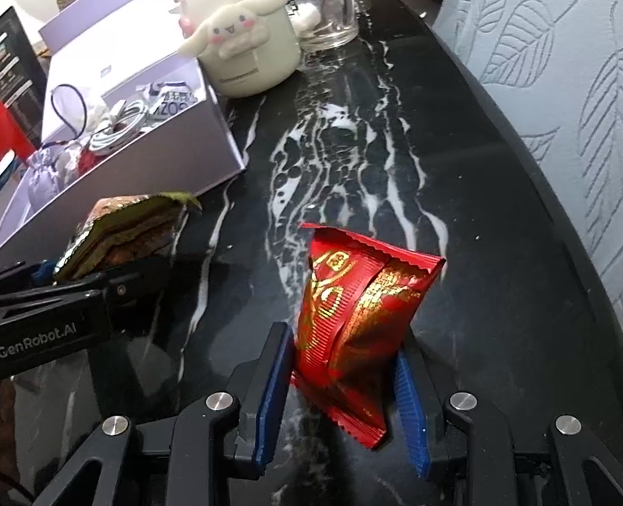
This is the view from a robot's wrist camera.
**Question:** How far is the spot at pixel <292, 209> from me, looking through this camera (centimetres)? A rough figure will do.
**Answer:** ~20 cm

**Question:** How far is the spot at pixel <290, 154> from me, looking through this camera (centimetres)? A rough figure will do.
**Answer:** ~23 cm

**Question:** How far is the spot at pixel <95, 321> from me, looking through this camera (centimetres)? A rough figure will do.
**Answer:** ~12 cm

**Question:** How far is the spot at pixel <148, 169> from me, looking through this camera (centimetres)? A rough figure will do.
**Answer:** ~21 cm

**Question:** How far is the spot at pixel <158, 18> from me, looking through this camera (centimetres)? A rough figure will do.
**Answer:** ~37 cm

**Question:** How far is the spot at pixel <54, 261> from me, looking through this camera (centimetres)? A rough figure will do.
**Answer:** ~18 cm

